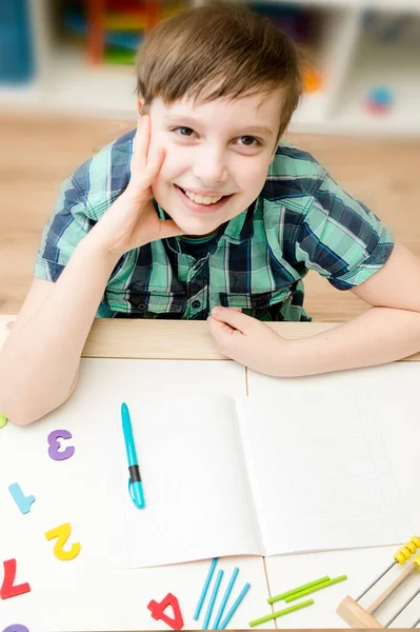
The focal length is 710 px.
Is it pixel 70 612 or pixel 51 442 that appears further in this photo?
pixel 51 442

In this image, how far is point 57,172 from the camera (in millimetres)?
2053

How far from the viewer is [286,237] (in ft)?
3.01

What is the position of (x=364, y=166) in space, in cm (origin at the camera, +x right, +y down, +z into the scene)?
(49, -47, 222)

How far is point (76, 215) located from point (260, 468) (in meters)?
0.38

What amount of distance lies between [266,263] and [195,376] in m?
0.21

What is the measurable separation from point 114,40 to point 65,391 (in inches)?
73.3

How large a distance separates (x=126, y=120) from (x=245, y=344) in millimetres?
1613

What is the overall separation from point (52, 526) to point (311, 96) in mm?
2008

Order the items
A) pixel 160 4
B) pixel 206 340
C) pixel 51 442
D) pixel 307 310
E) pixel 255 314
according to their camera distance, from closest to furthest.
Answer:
pixel 51 442, pixel 206 340, pixel 255 314, pixel 307 310, pixel 160 4

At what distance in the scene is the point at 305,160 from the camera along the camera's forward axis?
0.90 meters

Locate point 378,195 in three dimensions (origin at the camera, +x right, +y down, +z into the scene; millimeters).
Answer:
(497, -356, 2092)

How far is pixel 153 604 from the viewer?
25.0 inches

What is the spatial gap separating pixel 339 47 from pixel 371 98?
22cm

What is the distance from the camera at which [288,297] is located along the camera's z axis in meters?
1.09

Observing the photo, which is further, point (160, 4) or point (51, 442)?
point (160, 4)

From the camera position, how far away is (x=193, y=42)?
0.72 meters

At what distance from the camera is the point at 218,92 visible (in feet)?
2.30

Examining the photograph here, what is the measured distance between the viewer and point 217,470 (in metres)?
0.73

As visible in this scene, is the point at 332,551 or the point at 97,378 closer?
the point at 332,551

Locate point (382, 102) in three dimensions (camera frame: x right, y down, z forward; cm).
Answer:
(59, -72, 240)

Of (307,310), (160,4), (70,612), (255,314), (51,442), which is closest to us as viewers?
(70,612)

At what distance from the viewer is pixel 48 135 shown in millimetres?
2240
